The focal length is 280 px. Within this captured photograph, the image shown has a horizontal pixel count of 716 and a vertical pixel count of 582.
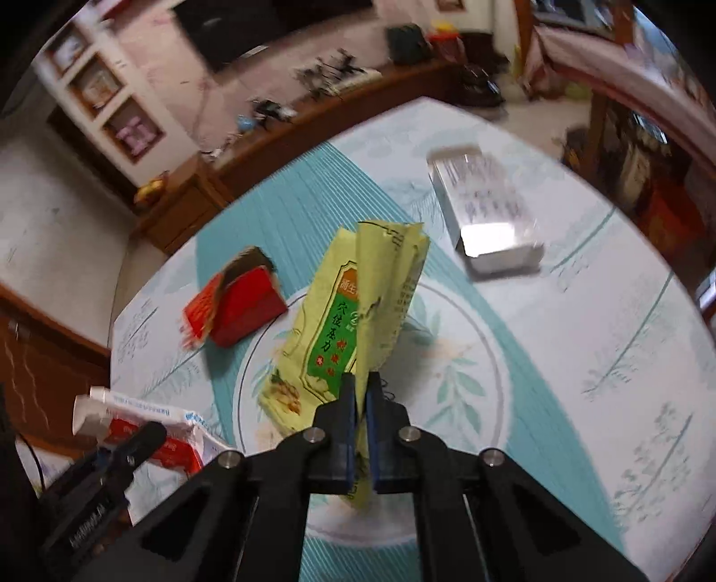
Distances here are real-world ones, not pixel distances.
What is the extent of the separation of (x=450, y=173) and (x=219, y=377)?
26.9 centimetres

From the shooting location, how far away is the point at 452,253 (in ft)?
0.65

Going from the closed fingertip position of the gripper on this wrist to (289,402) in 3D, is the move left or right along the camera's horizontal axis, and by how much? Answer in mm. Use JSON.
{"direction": "left", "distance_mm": 44}

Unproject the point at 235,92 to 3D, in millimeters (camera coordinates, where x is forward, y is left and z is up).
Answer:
(1132, 738, 1292)

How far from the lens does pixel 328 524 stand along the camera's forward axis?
5.50 inches

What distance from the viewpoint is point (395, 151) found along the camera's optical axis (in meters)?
0.27

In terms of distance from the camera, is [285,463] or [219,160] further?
[219,160]

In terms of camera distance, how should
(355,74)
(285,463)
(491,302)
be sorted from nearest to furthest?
(285,463), (491,302), (355,74)

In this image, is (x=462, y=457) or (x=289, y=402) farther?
(x=289, y=402)

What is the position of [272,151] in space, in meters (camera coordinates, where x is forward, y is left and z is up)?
(1.224, 0.455, 0.830)

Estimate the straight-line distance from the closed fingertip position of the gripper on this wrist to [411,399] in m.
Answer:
0.05

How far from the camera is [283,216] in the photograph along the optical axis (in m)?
0.28

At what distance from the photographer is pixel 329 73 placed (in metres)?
1.22

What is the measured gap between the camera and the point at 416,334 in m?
0.18

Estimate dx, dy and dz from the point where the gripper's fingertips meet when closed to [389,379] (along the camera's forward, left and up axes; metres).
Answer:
(0.043, -0.018, -0.010)

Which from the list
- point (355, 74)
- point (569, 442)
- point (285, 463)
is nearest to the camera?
point (285, 463)

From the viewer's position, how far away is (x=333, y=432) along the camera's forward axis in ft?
0.28

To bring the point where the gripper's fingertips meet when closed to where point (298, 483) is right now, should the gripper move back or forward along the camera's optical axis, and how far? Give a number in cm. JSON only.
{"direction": "back", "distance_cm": 7.0}

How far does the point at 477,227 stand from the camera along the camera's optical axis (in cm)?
17.5

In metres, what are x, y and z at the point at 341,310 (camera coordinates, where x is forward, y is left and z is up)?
(0.139, 0.009, -0.001)

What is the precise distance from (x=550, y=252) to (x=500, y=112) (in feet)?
5.70

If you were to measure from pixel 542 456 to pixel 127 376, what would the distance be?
0.46 m

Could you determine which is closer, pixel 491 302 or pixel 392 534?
pixel 392 534

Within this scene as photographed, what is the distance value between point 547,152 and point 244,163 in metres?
1.63

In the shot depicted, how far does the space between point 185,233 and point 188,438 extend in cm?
143.6

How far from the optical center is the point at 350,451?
77 millimetres

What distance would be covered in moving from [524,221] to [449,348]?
0.11 m
